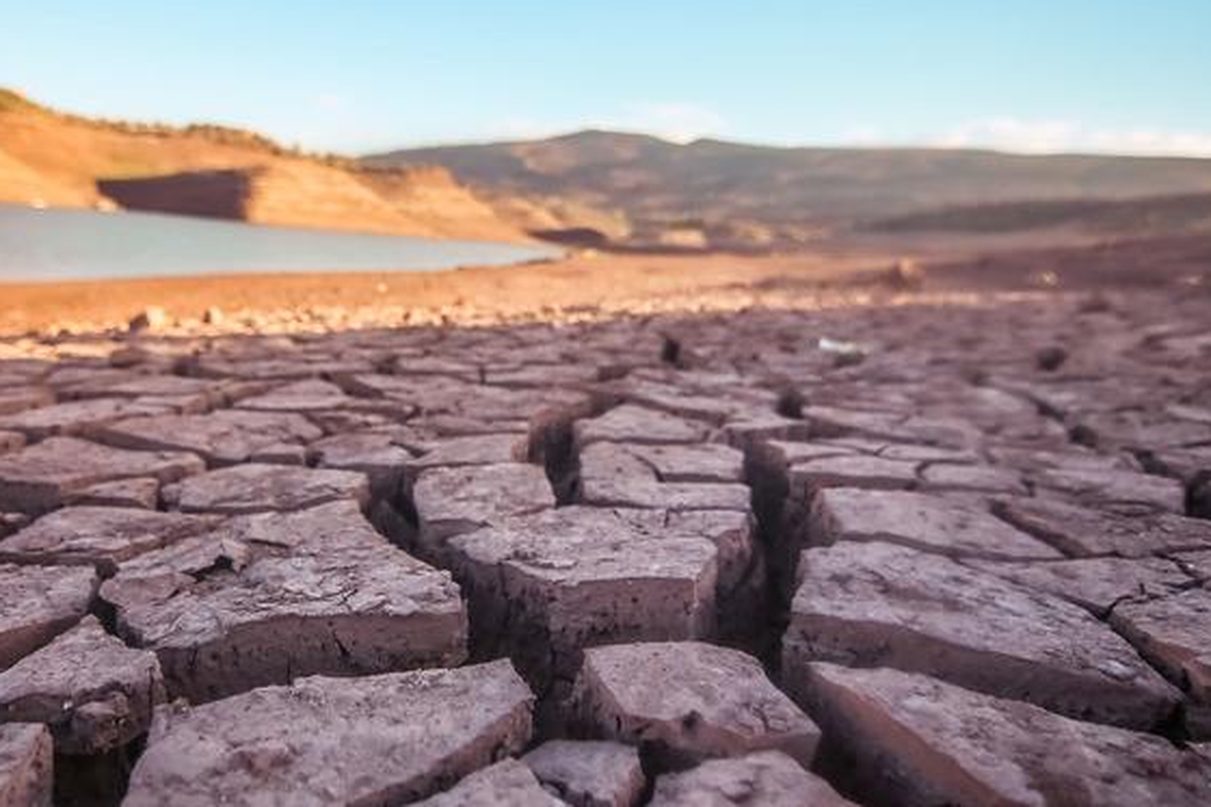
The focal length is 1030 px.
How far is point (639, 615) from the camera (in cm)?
58.5
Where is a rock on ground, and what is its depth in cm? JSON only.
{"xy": [967, 634], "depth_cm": 54.4}
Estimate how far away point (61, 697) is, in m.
0.481
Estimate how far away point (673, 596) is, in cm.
58.7
